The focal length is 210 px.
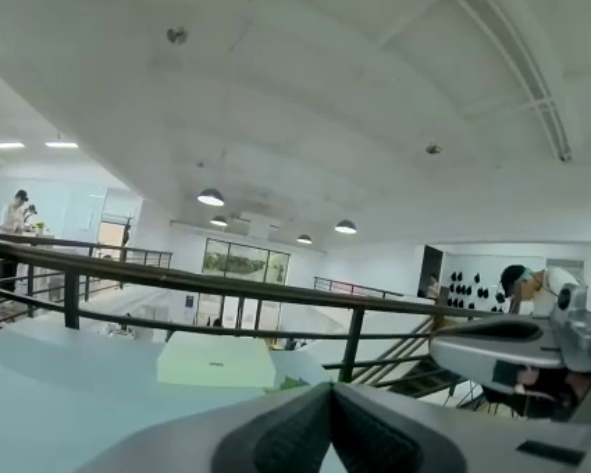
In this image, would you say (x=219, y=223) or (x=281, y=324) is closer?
(x=219, y=223)

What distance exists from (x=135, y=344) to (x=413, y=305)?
148.9 cm

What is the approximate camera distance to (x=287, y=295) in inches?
36.57

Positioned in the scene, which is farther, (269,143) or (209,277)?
(269,143)

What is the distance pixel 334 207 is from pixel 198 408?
256.49 inches

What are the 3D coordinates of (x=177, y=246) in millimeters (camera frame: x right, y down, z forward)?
(-4066, 236, 6963)

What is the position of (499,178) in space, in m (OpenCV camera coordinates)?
(3.348, -1.178, 2.633)

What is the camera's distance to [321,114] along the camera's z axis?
10.968 feet

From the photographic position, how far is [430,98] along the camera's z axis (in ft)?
7.55

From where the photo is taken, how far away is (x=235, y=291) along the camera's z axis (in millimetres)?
865

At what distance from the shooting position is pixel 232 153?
15.963 ft

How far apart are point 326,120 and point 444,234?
3.02m

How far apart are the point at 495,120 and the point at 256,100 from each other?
3531 millimetres

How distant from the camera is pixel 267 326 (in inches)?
332.54

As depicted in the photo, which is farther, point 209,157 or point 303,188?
point 303,188

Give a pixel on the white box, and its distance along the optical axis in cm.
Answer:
(216, 361), 50.5 cm

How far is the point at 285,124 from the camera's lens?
377.8 centimetres

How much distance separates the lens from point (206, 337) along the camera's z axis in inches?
26.34
